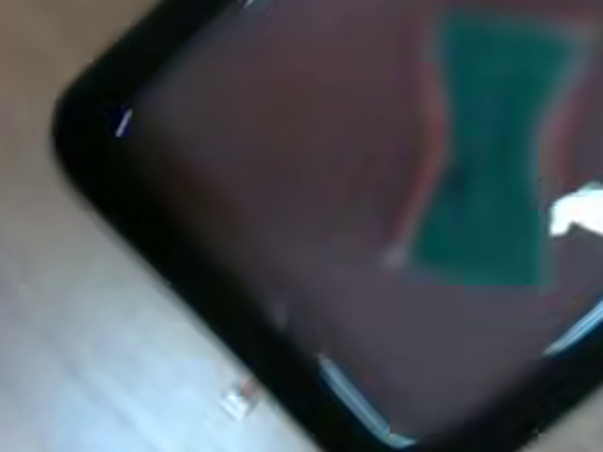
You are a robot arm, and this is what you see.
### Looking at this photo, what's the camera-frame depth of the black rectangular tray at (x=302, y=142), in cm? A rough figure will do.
Approx. 28 centimetres.

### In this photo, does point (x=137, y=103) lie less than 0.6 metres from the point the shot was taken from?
Yes.

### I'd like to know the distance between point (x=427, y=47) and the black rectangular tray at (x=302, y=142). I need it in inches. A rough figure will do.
Approx. 2 inches.

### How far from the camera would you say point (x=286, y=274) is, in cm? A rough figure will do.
Approx. 29 centimetres.

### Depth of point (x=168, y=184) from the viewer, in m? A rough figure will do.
Approx. 0.30 metres.

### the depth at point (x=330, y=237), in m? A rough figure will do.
Approx. 0.29 metres.

